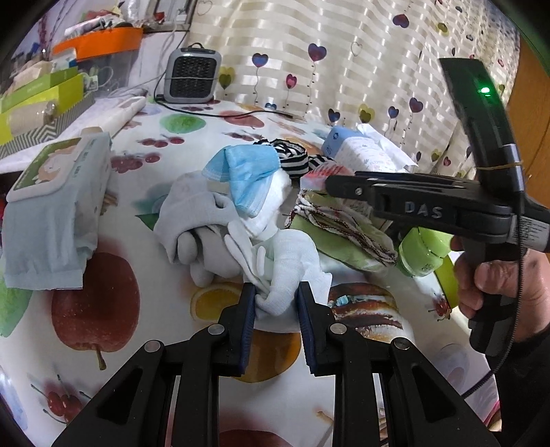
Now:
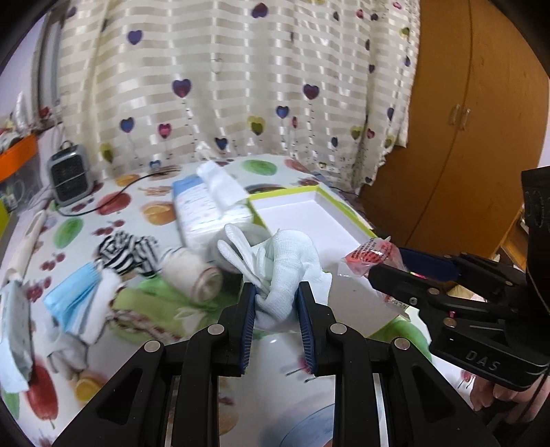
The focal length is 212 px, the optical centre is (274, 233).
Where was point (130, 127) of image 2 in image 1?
[261, 63]
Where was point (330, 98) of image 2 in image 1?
[428, 117]
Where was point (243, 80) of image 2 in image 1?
[370, 72]
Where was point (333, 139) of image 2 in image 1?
[418, 153]
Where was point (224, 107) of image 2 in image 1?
[348, 86]
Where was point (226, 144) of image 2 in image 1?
[337, 118]
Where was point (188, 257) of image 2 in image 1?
hidden
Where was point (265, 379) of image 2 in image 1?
[419, 311]
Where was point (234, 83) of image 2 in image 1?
[363, 70]
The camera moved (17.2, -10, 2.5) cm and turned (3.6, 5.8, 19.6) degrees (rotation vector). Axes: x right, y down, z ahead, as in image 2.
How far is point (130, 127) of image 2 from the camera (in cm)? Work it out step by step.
Match in image 1: (261, 63)
Lens distortion: too large to triangulate
Depth by eye ≈ 44.2 cm
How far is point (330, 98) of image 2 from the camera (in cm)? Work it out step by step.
Match in image 1: (428, 117)
Lens distortion: too large to triangulate
Depth by eye ≈ 68.7 cm
